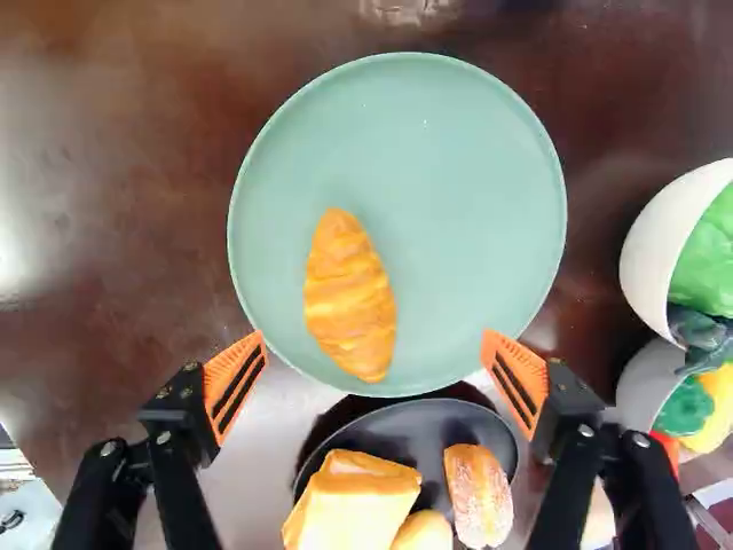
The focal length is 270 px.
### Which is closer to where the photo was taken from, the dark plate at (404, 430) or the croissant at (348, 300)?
the croissant

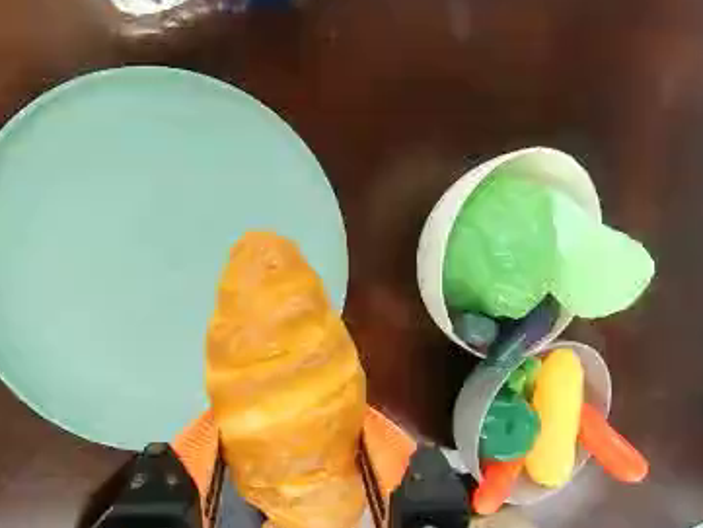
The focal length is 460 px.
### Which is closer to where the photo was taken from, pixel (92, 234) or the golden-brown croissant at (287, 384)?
the golden-brown croissant at (287, 384)

